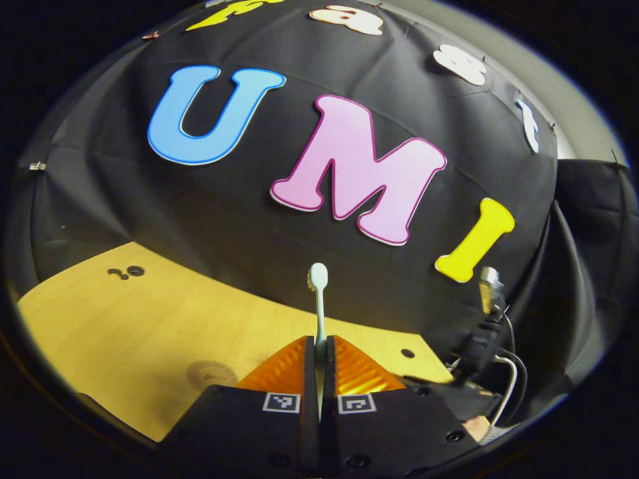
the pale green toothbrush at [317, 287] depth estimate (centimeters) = 15.5
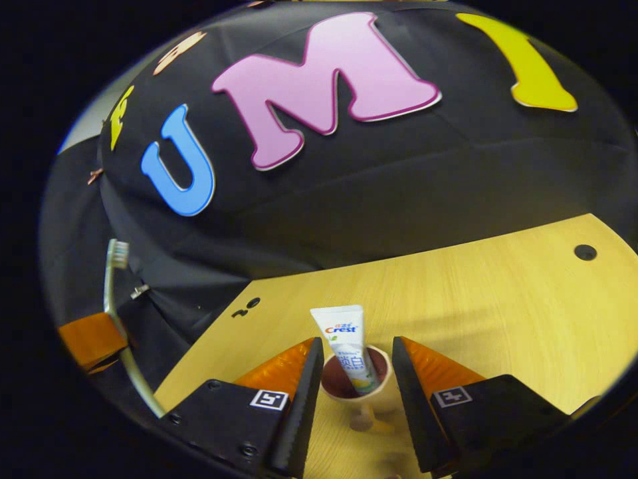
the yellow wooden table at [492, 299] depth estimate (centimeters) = 23.4
